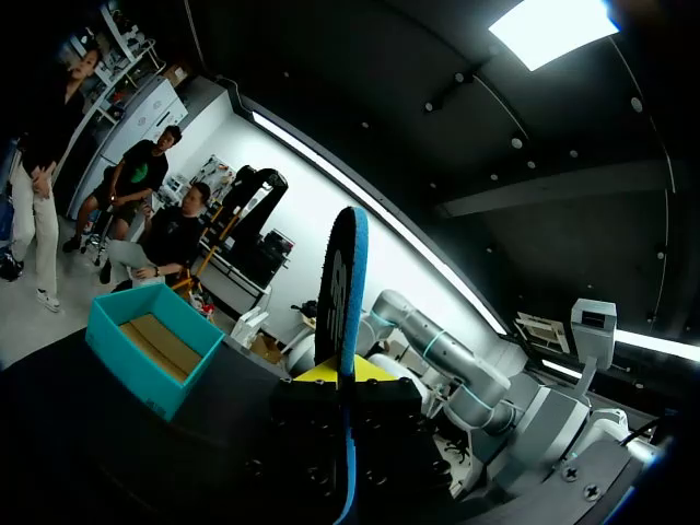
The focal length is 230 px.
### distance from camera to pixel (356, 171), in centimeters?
approx. 294.3 cm

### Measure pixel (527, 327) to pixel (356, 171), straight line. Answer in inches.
approx. 150.1 in

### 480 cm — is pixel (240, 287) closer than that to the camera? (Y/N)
Y

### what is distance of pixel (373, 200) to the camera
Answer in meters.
approx. 3.057 m

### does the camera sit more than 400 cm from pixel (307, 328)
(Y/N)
N

